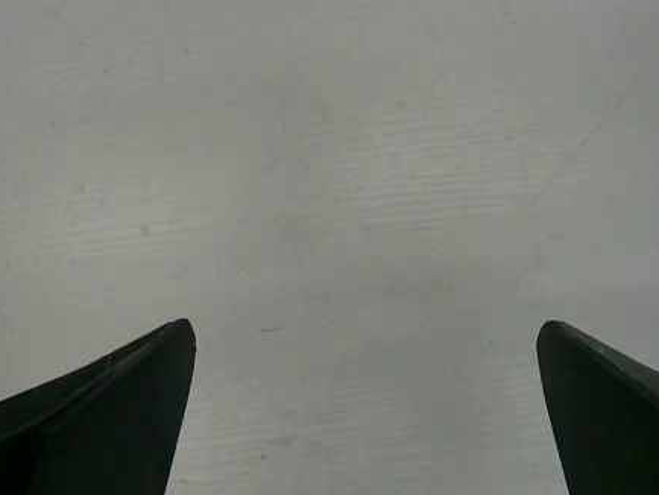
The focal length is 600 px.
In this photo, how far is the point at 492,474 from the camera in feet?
0.962

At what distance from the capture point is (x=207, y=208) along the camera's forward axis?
0.312m

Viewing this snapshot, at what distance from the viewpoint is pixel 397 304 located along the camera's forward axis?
299 mm

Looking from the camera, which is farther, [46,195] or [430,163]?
[46,195]

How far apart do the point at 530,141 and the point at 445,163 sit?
0.140 ft

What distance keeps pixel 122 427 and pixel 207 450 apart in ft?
0.723

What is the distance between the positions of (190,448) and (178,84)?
7.46 inches

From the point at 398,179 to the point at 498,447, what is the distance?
0.470 feet

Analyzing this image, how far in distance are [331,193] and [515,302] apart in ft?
0.349

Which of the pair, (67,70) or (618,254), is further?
(67,70)

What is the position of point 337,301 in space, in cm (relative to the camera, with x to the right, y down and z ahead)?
(0.5, 2.7, 30.3)

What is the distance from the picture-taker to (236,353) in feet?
1.022

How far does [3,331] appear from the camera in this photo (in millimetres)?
330

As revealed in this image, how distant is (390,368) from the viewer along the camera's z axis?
300mm

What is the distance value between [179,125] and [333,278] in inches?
4.38

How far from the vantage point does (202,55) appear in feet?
1.019

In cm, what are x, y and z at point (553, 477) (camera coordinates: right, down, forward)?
(11.2, 11.6, 28.9)

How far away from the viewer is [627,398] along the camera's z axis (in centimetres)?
9.5

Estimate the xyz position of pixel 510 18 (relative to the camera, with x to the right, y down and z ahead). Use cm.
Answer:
(8.8, -11.1, 28.8)

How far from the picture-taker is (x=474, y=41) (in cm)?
29.0

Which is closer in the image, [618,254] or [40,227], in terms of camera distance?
[618,254]
